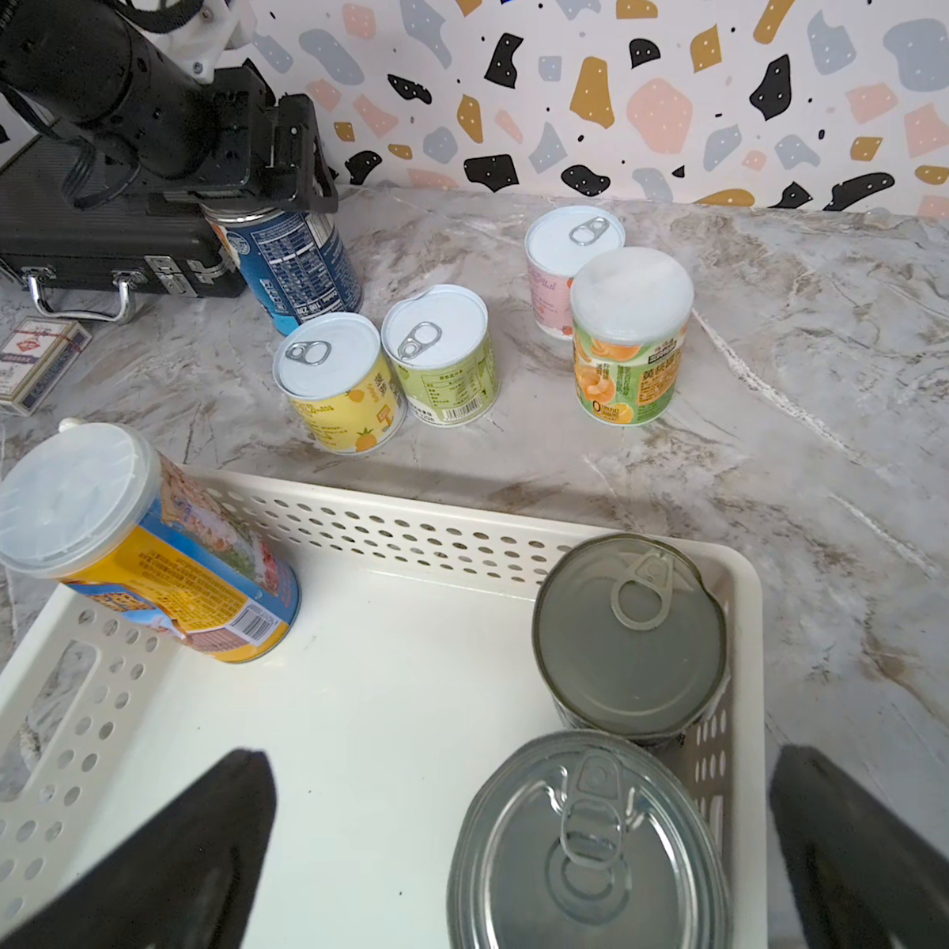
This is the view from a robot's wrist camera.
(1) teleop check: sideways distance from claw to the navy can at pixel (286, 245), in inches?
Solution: Should be 7.1 inches to the left.
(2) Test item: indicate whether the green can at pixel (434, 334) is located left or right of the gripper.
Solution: Confirmed: left.
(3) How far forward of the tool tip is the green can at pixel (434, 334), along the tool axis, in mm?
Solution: Something like 304 millimetres.
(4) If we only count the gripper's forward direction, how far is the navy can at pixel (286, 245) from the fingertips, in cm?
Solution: Close to 35.5 centimetres.
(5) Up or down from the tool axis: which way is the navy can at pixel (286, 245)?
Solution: The gripper should go up.
